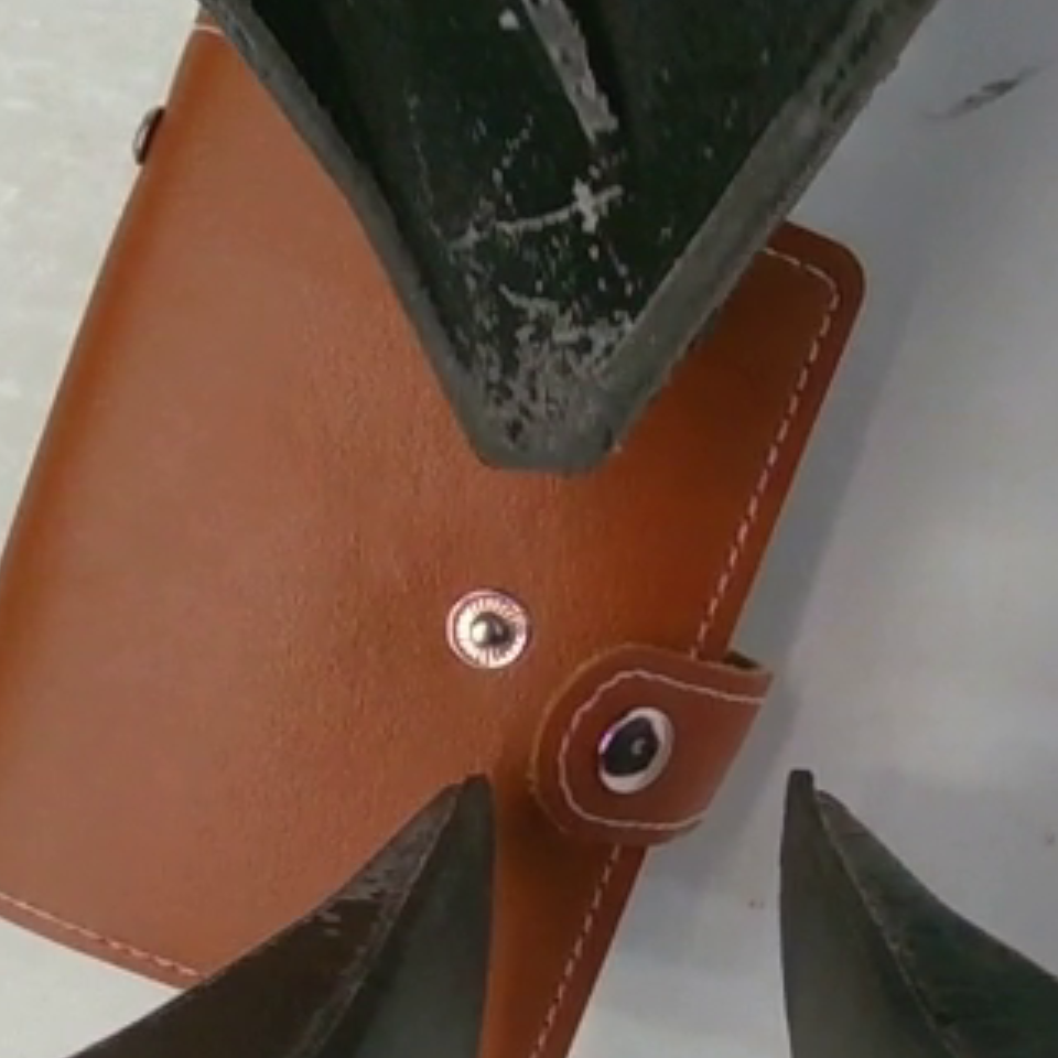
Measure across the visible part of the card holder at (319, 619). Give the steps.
Real span ≈ 8.4 cm
Edges: (38, 458), (762, 701)
Span in the image = √((762 - 38)² + (701 - 458)²) = 764 px
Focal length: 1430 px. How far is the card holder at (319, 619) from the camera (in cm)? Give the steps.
Distance = focal length · real span / span in the image = 1430 · 8.4 / 764 = 15.7 cm
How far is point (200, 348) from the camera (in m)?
0.151
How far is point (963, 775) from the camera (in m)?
0.191
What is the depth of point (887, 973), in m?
0.093
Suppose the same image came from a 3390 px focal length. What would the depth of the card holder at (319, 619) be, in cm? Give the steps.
Distance = focal length · real span / span in the image = 3390 · 8.4 / 764 = 37.3 cm
